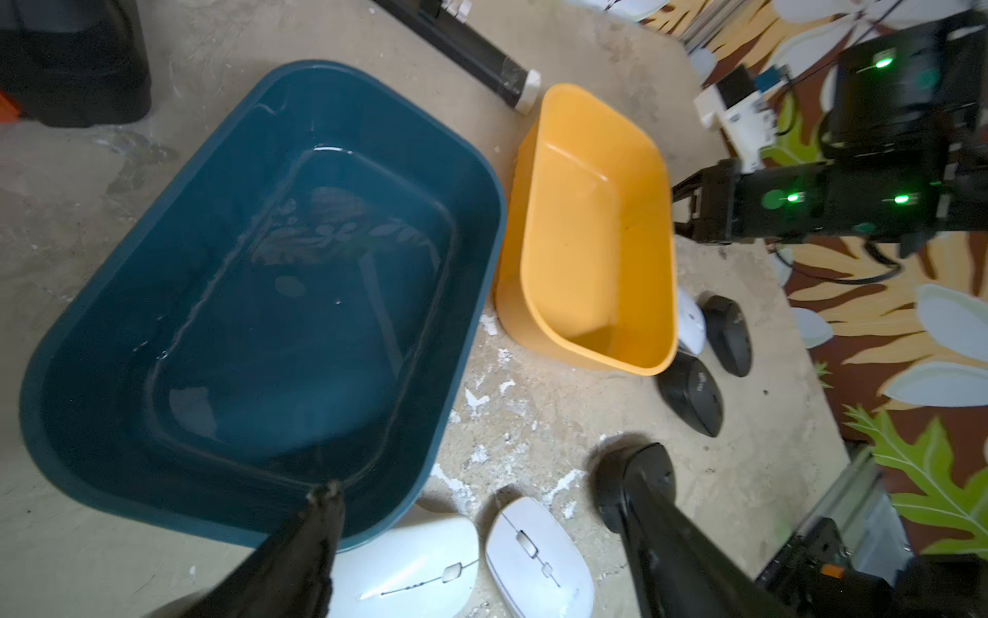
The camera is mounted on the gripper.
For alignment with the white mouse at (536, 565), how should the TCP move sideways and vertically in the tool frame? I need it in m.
right 0.031 metres, down 0.166 metres
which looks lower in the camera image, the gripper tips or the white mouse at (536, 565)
the white mouse at (536, 565)
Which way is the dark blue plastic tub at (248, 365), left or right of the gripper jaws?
left
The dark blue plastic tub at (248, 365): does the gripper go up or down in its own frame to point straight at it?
down
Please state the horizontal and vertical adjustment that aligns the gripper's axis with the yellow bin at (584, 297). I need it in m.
right 0.095 metres, down 0.065 metres
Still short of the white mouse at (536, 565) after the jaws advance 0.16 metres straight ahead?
no
